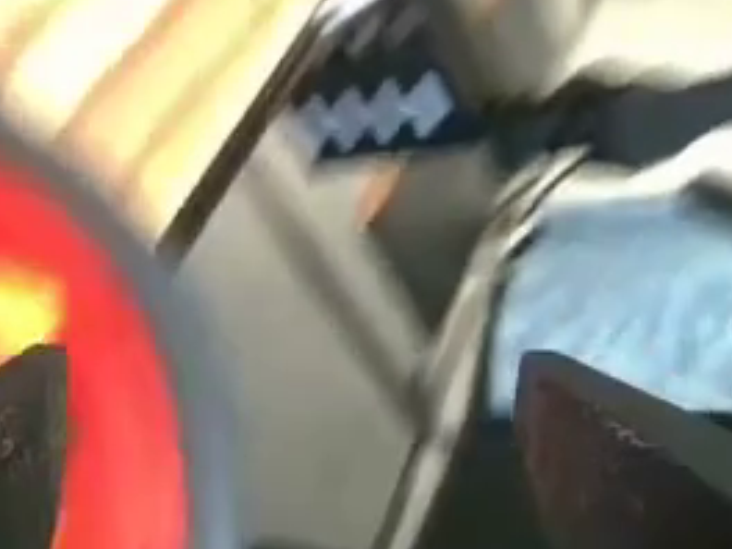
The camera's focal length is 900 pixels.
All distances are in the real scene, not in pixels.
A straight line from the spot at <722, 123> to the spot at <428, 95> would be 24 centimeters long.
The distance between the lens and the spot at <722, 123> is 78 centimeters.
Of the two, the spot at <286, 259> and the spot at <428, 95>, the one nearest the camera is the spot at <428, 95>.
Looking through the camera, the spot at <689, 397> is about 215 centimeters away.
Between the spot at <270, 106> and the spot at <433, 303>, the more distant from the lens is the spot at <433, 303>.
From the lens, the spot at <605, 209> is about 258 centimeters away.
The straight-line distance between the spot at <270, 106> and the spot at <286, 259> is 137 centimeters.
